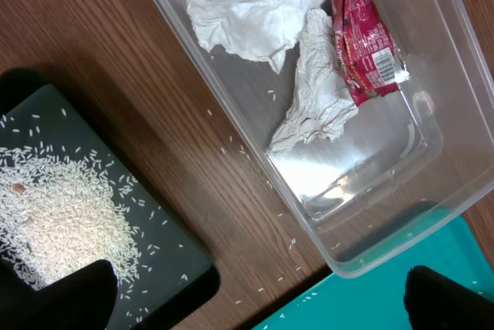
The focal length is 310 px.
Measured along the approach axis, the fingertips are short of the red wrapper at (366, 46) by 23.1 cm.
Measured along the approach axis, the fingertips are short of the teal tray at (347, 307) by 19.1 cm.
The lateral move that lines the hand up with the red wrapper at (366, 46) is 9.6 cm right.
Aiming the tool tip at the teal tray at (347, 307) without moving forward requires 10.6 cm right and 24.7 cm down.
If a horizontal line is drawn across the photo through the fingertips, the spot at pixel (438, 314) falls below it.
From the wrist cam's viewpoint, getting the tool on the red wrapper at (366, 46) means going up.
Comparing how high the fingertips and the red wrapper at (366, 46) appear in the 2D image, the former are lower.
